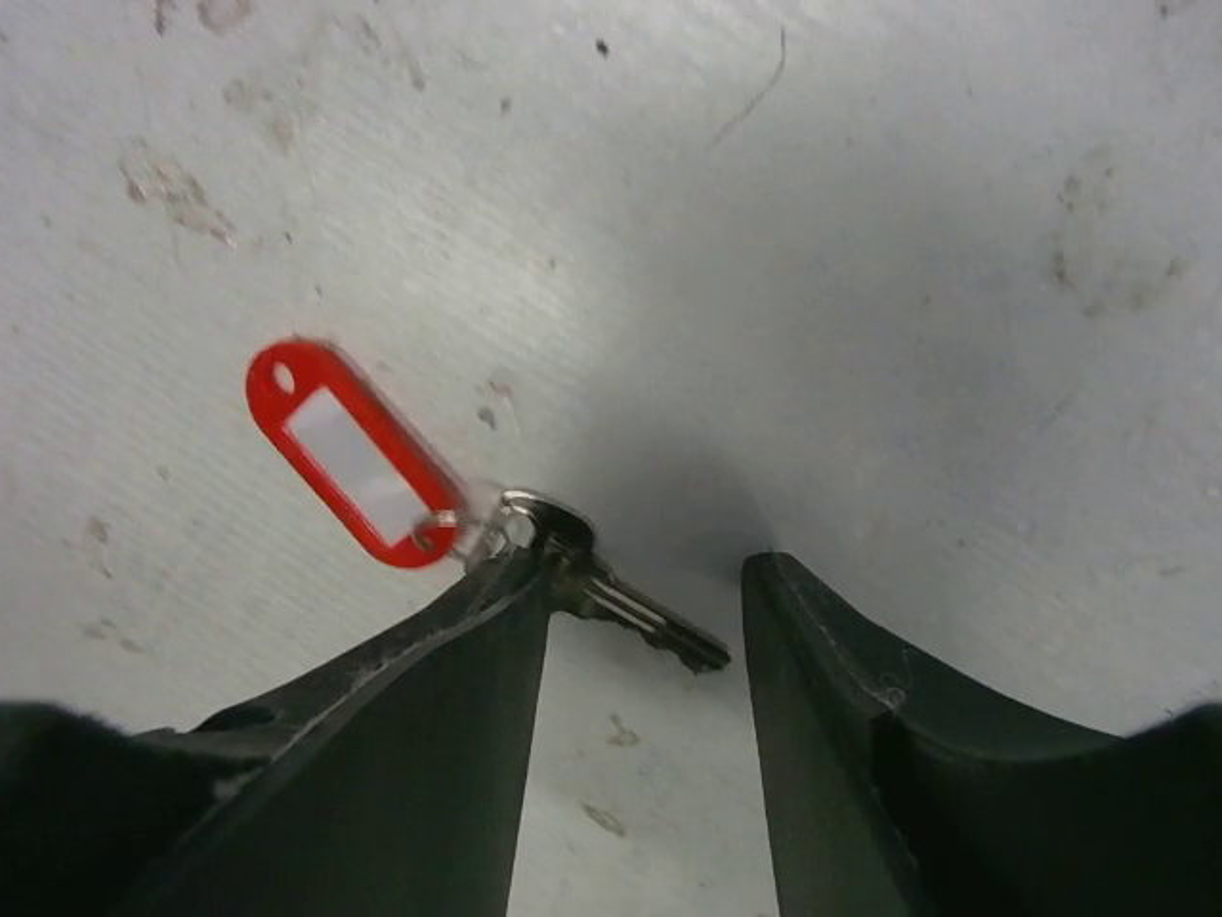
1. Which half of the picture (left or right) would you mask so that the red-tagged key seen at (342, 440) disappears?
left
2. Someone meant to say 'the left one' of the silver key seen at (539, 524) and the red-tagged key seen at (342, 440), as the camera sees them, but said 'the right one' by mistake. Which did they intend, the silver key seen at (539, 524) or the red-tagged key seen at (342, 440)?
the red-tagged key
